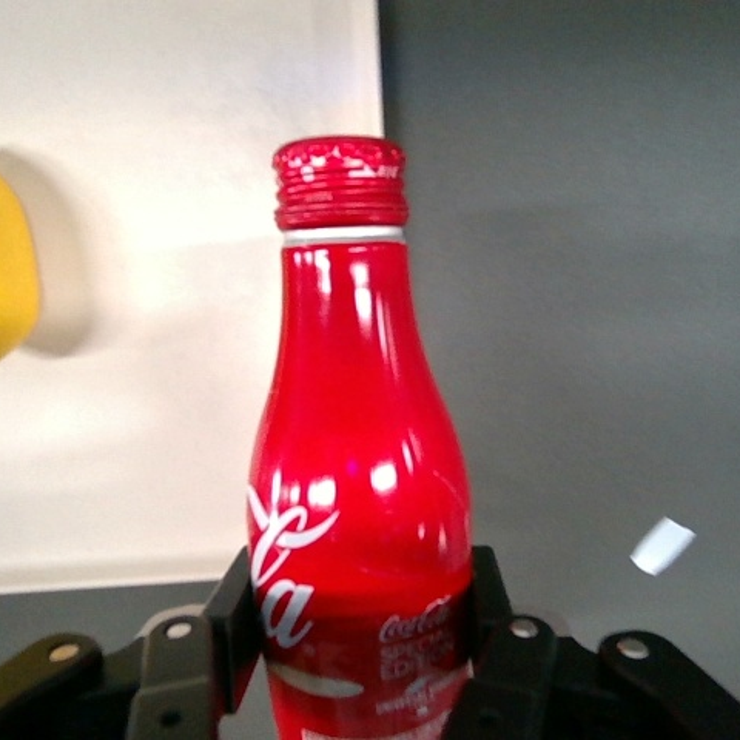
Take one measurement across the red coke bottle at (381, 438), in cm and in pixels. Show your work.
Real size ≈ 4.0 cm
Endpoints: (258, 438), (457, 438)
Size in the image = 457 − 258 = 199 px
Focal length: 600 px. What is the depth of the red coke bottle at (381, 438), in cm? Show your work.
Depth = focal length × real size / size in the image = 600 × 4.0 / 199 = 12.1 cm
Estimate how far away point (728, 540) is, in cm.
29.3
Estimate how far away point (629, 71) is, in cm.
23.8
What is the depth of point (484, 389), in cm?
26.8
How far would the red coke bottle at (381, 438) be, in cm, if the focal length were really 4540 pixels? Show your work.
Depth = focal length × real size / size in the image = 4540 × 4.0 / 199 = 91.3 cm
